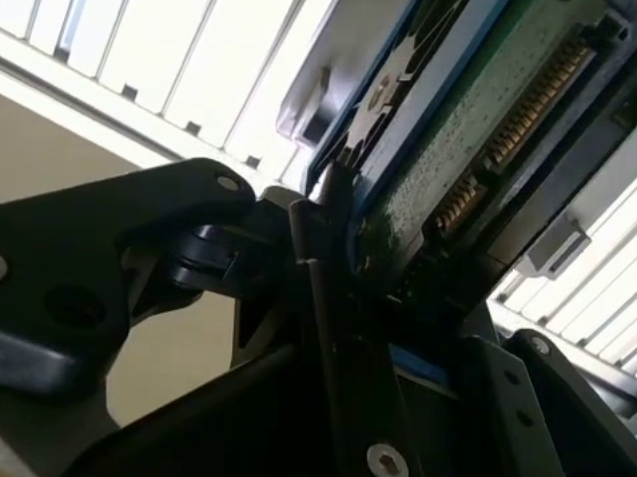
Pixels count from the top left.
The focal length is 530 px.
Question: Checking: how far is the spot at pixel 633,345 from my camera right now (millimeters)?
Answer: 383

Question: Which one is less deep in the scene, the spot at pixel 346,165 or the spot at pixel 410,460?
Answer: spot at pixel 410,460

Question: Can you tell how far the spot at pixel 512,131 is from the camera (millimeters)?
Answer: 95

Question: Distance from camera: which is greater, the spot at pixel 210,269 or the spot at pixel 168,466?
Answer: spot at pixel 210,269

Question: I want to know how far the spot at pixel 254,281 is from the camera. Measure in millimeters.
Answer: 113

